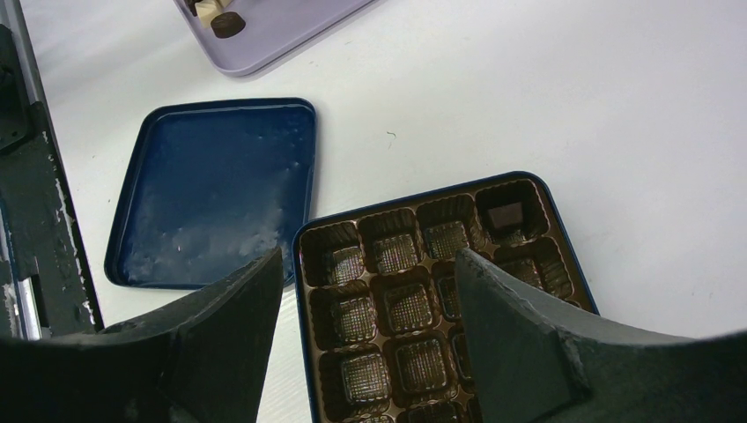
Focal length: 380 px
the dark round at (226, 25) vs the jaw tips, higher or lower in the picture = Higher.
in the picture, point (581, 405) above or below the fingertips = Below.
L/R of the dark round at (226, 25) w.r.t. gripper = Left.
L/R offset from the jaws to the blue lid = Left: 5.7 inches.
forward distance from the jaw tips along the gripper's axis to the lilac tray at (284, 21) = 13.7 inches.
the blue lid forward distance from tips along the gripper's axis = 6.2 inches.
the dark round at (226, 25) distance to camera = 16.3 inches.
